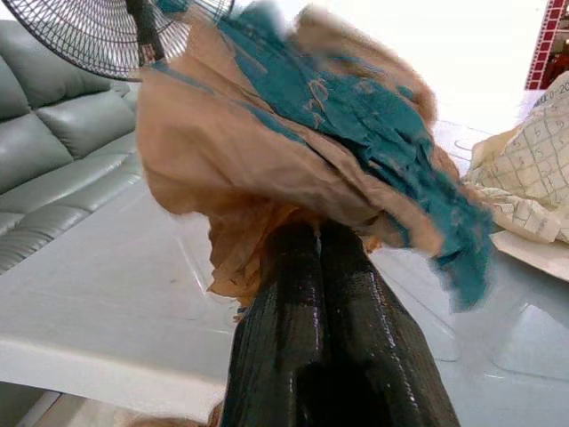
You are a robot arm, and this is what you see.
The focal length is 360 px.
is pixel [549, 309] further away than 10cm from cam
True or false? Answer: true
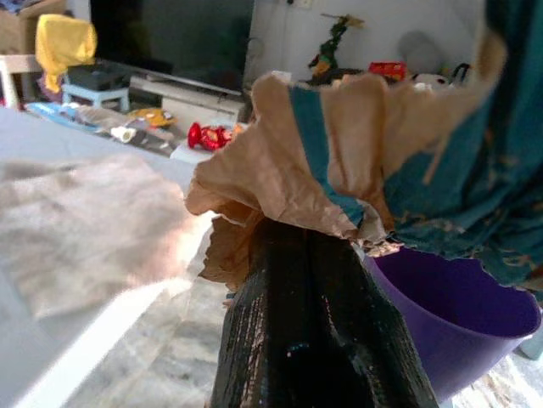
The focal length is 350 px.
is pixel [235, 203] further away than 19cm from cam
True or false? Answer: false
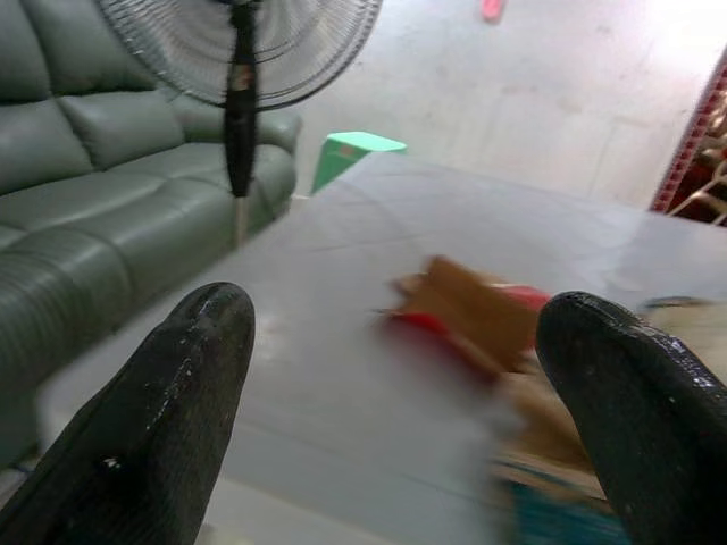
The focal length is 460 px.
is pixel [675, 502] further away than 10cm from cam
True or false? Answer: false
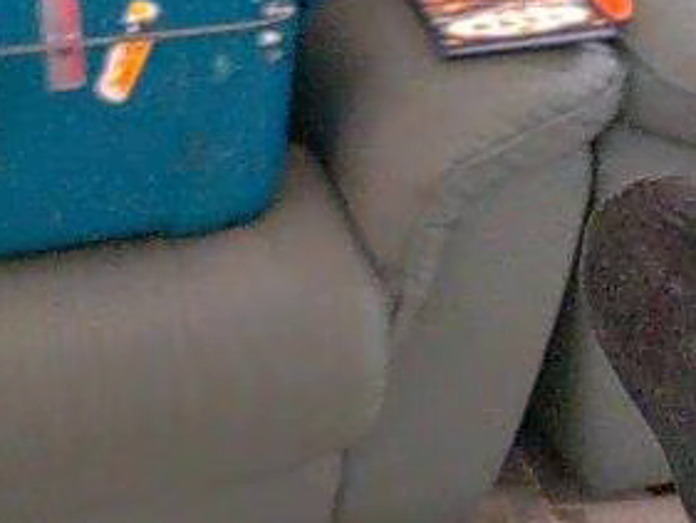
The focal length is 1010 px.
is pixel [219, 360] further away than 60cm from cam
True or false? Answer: true
